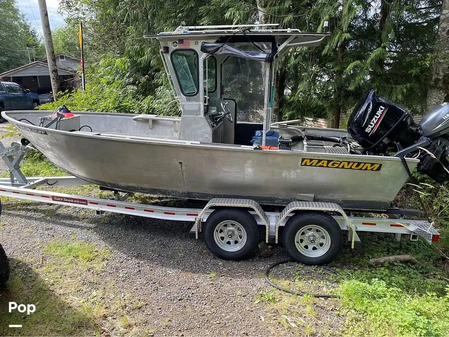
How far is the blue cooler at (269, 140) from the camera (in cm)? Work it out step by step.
Edges: (252, 137), (278, 138)
Physical span ≈ 34.3 cm
Apparent span = √((278 - 252)² + (138 - 137)²) = 26 px
Focal length ≈ 330 px
Depth = focal length × physical span / apparent span = 330 × 34.3 / 26 = 435.3 cm
